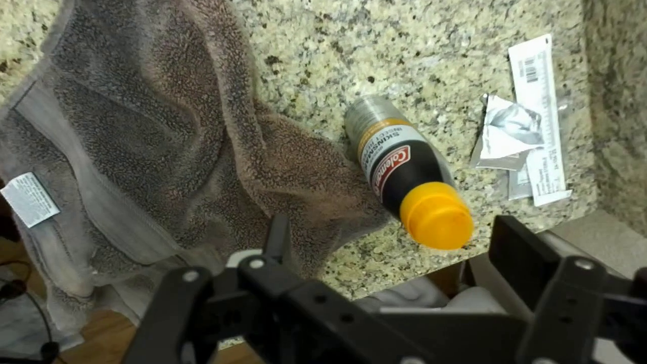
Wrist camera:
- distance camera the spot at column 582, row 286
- 9.9 centimetres
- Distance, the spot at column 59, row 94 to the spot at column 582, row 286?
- 36.7 centimetres
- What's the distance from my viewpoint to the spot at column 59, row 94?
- 30.6 centimetres
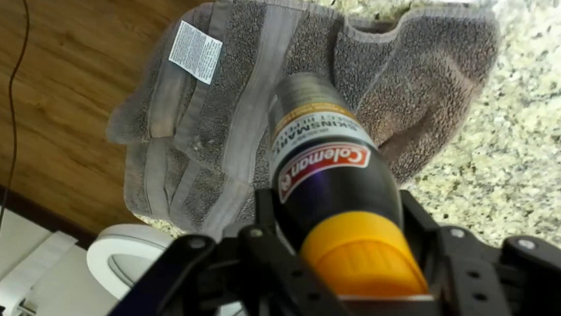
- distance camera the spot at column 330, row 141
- 15.7 centimetres
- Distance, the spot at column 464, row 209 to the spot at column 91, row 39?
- 139.3 centimetres
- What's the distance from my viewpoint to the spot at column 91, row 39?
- 138.3 centimetres
